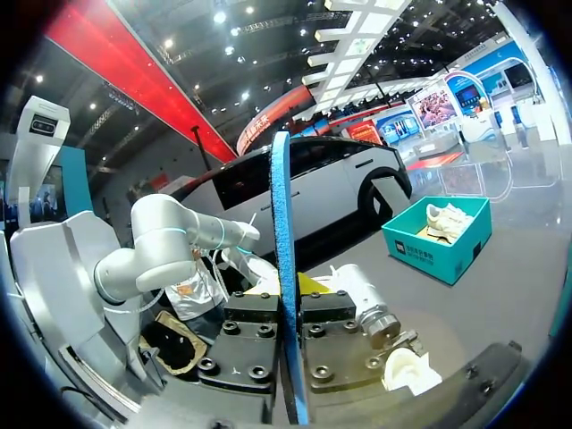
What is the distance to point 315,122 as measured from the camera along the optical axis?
666.4 cm

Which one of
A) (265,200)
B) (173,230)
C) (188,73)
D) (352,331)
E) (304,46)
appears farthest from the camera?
(304,46)

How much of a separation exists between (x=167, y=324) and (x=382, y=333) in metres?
1.977

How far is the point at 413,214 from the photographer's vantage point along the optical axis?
28.27 inches

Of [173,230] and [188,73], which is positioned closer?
[173,230]

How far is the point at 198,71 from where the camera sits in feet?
13.097

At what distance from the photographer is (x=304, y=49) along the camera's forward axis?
15.145ft

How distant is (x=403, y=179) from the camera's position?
2.840 meters

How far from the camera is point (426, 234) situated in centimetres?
66.9

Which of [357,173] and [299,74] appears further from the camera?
[299,74]

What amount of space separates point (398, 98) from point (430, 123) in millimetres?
2032

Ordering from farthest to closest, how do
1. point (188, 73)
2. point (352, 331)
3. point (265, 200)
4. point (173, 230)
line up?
point (188, 73)
point (265, 200)
point (173, 230)
point (352, 331)

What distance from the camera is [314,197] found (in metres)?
2.655

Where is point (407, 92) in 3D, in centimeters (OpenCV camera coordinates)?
(537.5, -521.2, 633.2)

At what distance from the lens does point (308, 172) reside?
103.49 inches

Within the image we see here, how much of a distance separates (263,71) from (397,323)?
6.685 meters

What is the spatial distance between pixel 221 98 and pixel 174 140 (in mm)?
2234

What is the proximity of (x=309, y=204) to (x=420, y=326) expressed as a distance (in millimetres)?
2365

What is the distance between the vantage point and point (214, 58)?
3.825 m

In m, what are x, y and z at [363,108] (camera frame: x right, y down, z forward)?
(3.053, -4.062, 6.762)

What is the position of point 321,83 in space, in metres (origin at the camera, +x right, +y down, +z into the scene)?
(1.219, -4.796, 6.262)

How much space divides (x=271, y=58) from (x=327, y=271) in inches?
245.20

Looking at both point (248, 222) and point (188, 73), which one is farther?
point (188, 73)
